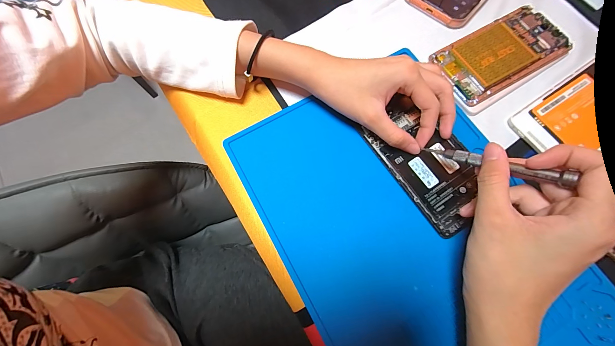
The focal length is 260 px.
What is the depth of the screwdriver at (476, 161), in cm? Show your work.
Opposite edges: (423, 149), (580, 177)
True span parallel to the image plane: about 12.2 cm
Apparent span = sqrt((580 - 423)^2 + (177 - 149)^2) = 159 px
Distance = focal length * true span / apparent span = 260 * 12.2 / 159 = 19.9 cm
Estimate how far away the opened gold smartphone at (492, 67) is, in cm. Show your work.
Opposite edges: (456, 101), (564, 32)
True span parallel to the image plane: about 13.6 cm
Apparent span = sqrt((564 - 456)^2 + (101 - 32)^2) = 128 px
Distance = focal length * true span / apparent span = 260 * 13.6 / 128 = 27.6 cm
